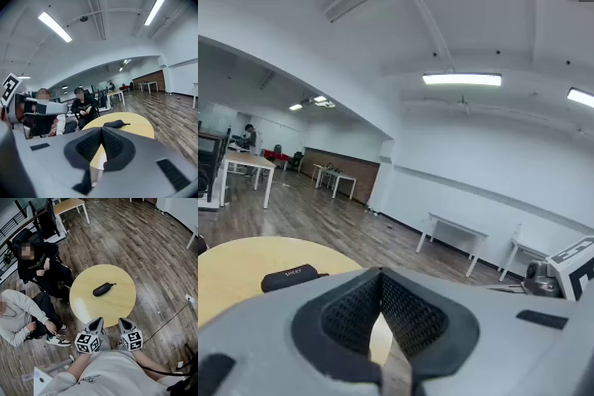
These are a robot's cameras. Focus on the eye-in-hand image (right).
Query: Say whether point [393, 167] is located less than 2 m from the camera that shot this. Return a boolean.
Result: false
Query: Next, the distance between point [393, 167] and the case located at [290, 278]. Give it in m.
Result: roughly 4.05 m
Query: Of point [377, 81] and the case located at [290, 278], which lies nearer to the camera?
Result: the case located at [290, 278]
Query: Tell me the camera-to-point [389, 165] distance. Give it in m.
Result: roughly 4.19 m
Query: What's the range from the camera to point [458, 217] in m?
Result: roughly 3.36 m
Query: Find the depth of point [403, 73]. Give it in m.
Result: roughly 2.72 m
